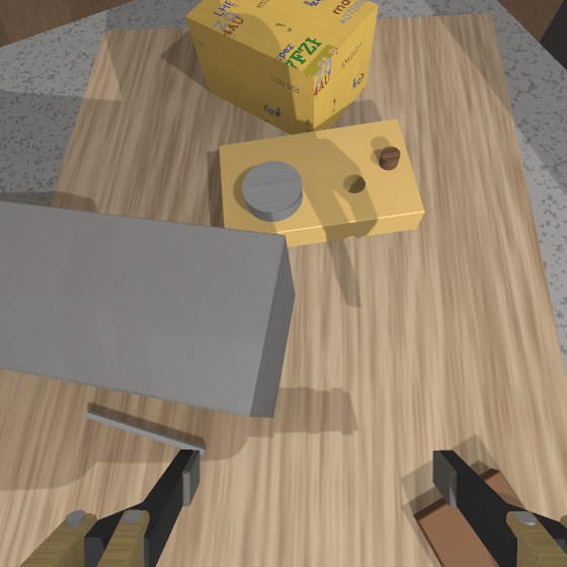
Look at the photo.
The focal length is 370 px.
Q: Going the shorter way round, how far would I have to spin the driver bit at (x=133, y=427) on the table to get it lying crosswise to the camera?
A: 15°
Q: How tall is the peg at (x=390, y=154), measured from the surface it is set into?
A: 0.008 m
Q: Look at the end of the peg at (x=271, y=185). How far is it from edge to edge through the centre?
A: 0.034 m
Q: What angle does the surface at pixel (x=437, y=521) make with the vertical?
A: 90°
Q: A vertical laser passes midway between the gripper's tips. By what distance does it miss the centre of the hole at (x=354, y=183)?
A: 0.147 m
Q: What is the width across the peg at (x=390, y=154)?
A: 0.011 m
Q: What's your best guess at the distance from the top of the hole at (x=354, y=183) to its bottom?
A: 0.012 m
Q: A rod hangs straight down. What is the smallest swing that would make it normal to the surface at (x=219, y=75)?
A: 90°
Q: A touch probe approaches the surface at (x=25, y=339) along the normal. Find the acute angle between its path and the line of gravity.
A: 0°
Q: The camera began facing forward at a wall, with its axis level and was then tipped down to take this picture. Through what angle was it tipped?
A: 69°
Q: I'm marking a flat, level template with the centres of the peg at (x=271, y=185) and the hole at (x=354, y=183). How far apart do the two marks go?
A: 0.047 m
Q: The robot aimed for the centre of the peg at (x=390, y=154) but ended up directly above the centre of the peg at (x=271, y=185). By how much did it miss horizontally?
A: 0.070 m
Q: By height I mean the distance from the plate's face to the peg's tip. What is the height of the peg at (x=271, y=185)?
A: 0.011 m
